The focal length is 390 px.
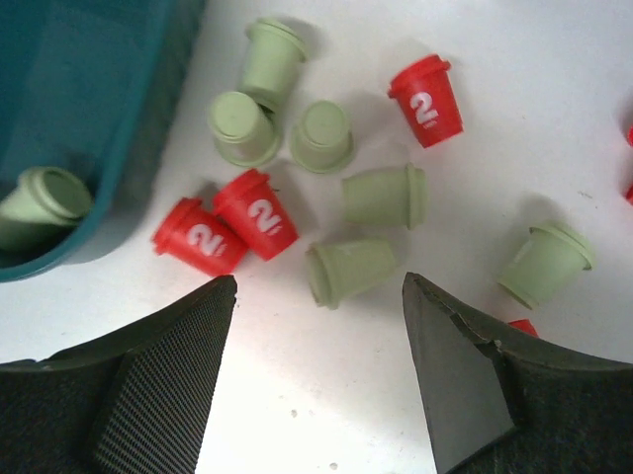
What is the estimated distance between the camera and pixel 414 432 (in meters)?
0.216

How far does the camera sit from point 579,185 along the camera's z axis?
232 mm

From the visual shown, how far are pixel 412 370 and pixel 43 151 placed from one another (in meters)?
0.249

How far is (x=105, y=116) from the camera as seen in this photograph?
0.744 ft

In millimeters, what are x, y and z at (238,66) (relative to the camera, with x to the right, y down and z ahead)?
(-49, -105, 234)

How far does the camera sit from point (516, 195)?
23.0 centimetres

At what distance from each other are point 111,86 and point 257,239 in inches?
5.23

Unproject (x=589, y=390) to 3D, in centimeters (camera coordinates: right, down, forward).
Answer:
(3.3, 1.8, 4.7)

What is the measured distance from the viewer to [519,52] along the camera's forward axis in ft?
0.785

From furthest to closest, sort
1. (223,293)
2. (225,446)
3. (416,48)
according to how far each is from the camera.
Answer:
(416,48), (225,446), (223,293)

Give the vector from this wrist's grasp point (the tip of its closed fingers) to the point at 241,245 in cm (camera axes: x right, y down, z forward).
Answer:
(-3.5, -1.5, 5.5)

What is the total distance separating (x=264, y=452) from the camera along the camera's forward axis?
213mm

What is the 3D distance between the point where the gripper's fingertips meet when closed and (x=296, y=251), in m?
0.076

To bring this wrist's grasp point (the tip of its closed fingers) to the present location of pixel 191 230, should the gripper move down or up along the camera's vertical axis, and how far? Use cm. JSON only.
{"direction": "up", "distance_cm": 2.2}

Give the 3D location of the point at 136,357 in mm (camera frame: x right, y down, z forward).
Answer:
(-35, 23, 75)

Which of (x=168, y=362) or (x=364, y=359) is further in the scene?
(x=364, y=359)

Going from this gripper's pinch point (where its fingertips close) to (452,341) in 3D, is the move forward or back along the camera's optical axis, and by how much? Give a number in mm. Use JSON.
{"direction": "back", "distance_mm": 54}

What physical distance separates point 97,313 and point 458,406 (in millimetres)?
203

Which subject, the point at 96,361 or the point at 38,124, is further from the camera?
the point at 38,124

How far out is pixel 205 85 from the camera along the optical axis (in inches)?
9.14

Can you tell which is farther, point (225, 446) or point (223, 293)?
point (225, 446)

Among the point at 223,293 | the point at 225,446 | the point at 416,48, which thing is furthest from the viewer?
the point at 416,48

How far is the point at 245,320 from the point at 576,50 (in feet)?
0.857

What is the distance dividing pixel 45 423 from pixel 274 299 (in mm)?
168

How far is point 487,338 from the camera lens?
0.275 feet

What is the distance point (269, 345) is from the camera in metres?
0.219

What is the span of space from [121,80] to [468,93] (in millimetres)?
209
